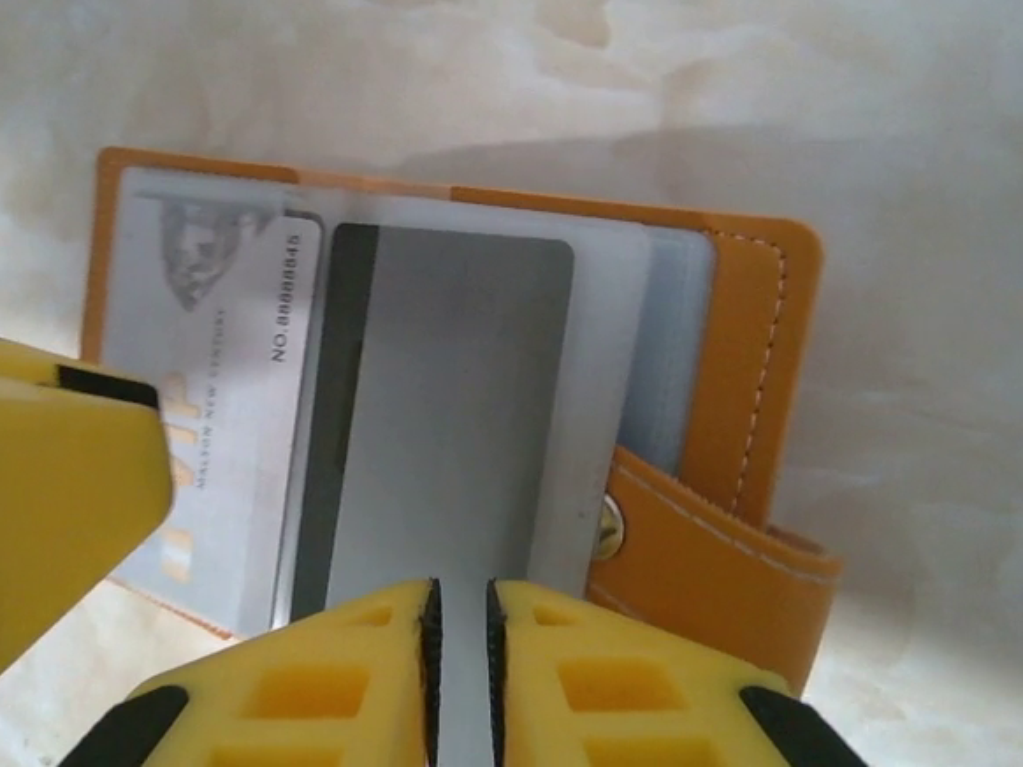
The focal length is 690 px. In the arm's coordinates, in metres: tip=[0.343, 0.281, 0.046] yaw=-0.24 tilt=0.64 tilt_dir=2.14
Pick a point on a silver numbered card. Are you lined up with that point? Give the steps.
Silver numbered card: at (222, 361)
Spot straight below the gripper: (491, 593)
Error right in the picture ≈ -0.064 m
Error up in the picture ≈ 0.033 m
Picture right, in the arm's axes = (cos(yaw), sin(yaw)) = (cos(-0.24), sin(-0.24)) = (0.971, -0.238)
Picture up, in the arm's axes = (-sin(yaw), cos(yaw)) = (0.238, 0.971)
Move = error right · picture right + error up · picture up = -0.064 · (0.971, -0.238) + 0.033 · (0.238, 0.971) = (-0.054, 0.047) m
Goal = tip + move = (0.343, 0.281) + (-0.054, 0.047) = (0.289, 0.328) m
Distance to move = √((-0.054)² + 0.047²) = 0.072 m
Lined up (within 0.02 m)? 0.072 ≥ 0.02, so no
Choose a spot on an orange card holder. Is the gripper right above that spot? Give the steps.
Orange card holder: at (760, 361)
Spot straight below the gripper: (491, 593)
Error right in the picture ≈ 0.035 m
Error up in the picture ≈ 0.034 m
Picture right, in the arm's axes = (cos(yaw), sin(yaw)) = (cos(-0.24), sin(-0.24)) = (0.971, -0.238)
Picture up, in the arm's axes = (-sin(yaw), cos(yaw)) = (0.238, 0.971)
Move = error right · picture right + error up · picture up = 0.035 · (0.971, -0.238) + 0.034 · (0.238, 0.971) = (0.042, 0.025) m
Goal = tip + move = (0.343, 0.281) + (0.042, 0.025) = (0.385, 0.306) m
Distance to move = √(0.042² + 0.025²) = 0.049 m
Lined up (within 0.02 m)? 0.049 ≥ 0.02, so no
